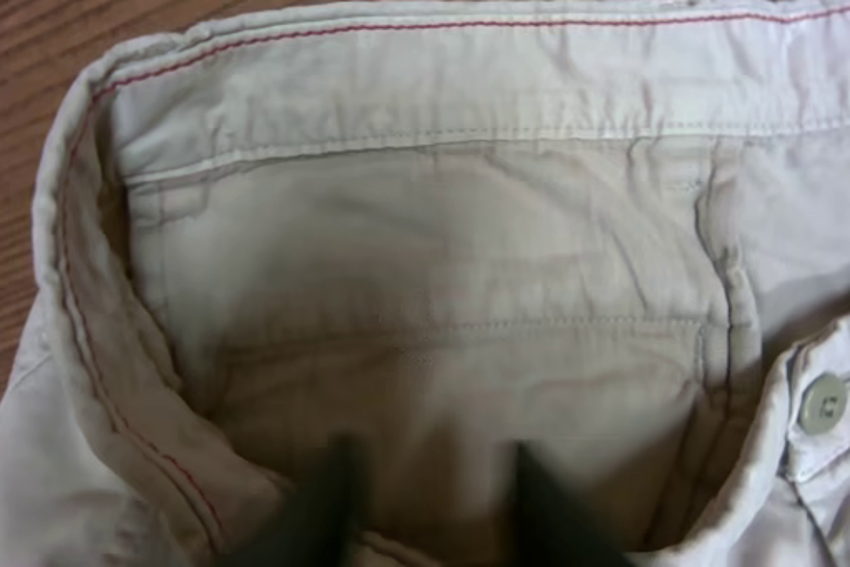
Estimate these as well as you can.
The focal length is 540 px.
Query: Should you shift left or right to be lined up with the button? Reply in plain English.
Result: My answer: right.
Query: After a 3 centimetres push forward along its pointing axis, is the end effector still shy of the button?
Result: Yes
